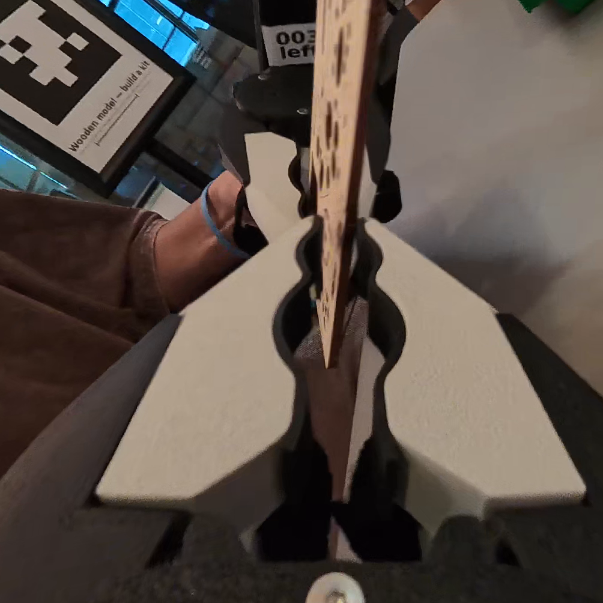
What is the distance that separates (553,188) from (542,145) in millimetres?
44

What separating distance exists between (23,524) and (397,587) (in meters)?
0.05

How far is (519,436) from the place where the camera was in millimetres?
70

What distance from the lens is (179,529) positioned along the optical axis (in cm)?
6.5

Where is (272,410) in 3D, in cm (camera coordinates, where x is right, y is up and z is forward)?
(-0.4, -1.6, 7.8)

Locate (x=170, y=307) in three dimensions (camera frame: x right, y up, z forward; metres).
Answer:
(-0.122, -0.003, 0.480)

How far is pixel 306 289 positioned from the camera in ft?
0.34

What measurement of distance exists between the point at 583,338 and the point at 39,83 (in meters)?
0.65

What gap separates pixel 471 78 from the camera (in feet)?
1.31

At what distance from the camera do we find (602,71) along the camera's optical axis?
260 mm

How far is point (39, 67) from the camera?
60.1 cm

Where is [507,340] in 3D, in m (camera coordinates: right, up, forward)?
(0.039, -0.007, 0.087)

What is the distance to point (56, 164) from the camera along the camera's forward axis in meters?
0.59

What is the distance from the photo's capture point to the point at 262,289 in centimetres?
10.3

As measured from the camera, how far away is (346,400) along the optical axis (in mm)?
325
